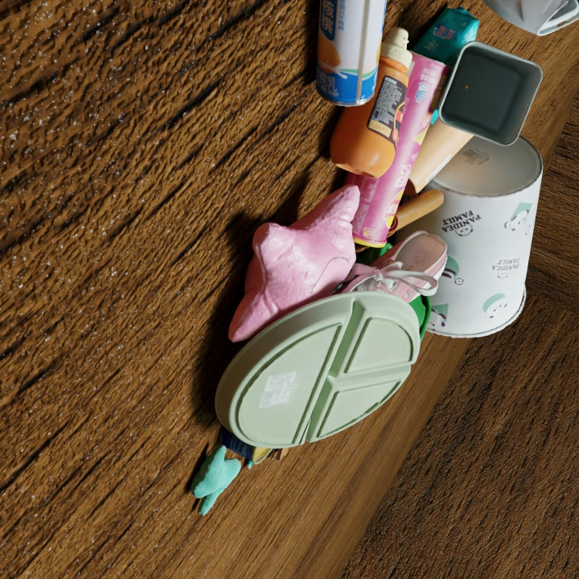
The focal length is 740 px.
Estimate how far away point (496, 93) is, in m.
0.776
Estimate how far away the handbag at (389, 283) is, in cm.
96.3
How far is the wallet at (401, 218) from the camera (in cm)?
94.1
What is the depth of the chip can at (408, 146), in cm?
81.6
